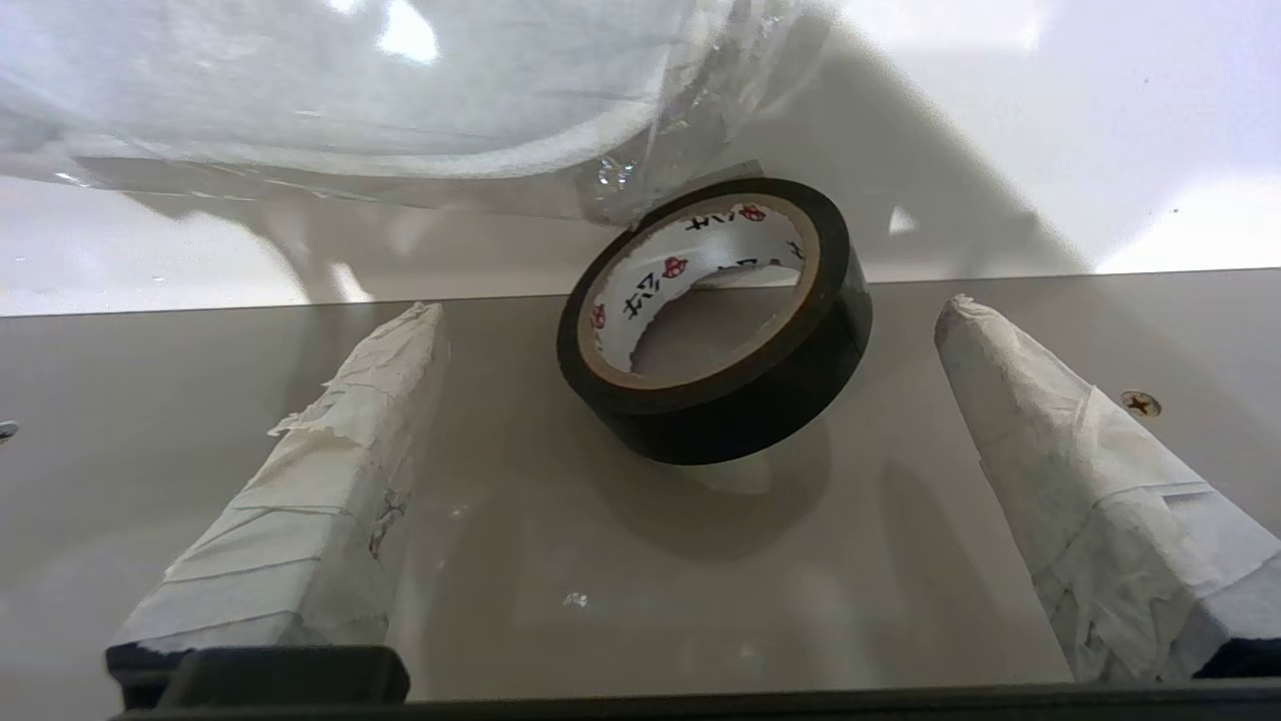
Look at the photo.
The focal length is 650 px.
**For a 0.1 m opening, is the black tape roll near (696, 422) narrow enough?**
Yes

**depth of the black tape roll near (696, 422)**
12.9 cm

